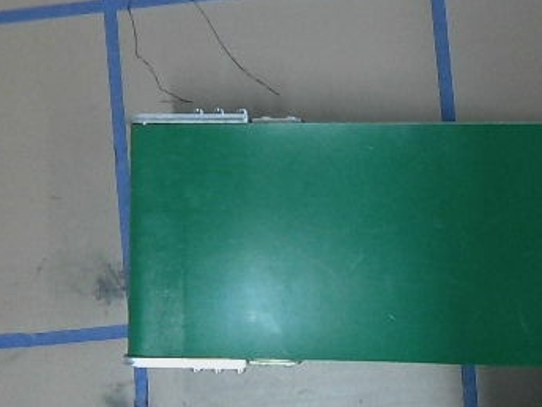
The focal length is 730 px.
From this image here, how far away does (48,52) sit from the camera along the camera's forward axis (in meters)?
0.583

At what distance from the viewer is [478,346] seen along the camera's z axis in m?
0.439

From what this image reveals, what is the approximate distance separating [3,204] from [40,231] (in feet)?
0.116

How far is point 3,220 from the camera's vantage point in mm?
584

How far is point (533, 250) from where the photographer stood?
437 millimetres

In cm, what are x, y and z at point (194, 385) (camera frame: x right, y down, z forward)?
(-5.6, 13.5, 54.8)

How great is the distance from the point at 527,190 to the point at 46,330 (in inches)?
14.52

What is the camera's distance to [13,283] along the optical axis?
0.580 meters

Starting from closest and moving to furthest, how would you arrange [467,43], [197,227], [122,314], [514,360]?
1. [514,360]
2. [197,227]
3. [467,43]
4. [122,314]

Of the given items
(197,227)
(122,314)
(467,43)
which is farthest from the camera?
(122,314)

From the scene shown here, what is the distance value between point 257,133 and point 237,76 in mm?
92

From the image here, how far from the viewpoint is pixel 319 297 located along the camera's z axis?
0.461 meters

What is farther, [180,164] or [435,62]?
[435,62]

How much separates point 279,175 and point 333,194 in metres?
0.037

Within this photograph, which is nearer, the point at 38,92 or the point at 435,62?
the point at 435,62

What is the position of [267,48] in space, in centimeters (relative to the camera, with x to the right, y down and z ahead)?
(-0.2, -11.4, 54.8)

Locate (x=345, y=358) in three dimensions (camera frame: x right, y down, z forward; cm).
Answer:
(4.7, 9.8, 45.5)

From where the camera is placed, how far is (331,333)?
0.458 meters

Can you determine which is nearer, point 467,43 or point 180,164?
point 180,164

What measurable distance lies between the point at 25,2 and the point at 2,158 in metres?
0.120

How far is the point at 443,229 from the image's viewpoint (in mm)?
449

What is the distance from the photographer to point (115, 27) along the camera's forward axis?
22.55 inches

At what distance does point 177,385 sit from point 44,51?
271 mm
